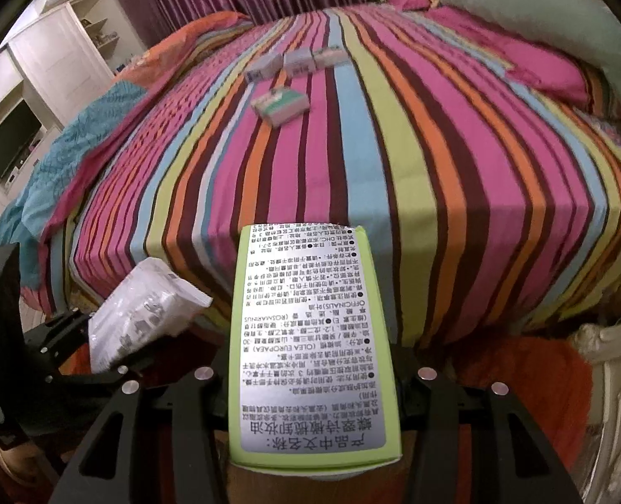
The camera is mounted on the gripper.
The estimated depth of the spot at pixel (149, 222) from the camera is 0.273 metres.
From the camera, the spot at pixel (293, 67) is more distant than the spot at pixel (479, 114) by 0.125 metres.
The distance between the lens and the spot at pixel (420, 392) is 0.066 metres.
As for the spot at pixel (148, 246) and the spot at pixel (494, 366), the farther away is the spot at pixel (148, 246).
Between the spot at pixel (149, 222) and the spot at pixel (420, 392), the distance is 0.324 metres.
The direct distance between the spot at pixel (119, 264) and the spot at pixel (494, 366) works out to 0.497 metres.
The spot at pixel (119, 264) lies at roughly 0.289 metres from the camera.
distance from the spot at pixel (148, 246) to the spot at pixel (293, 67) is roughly 0.334 metres
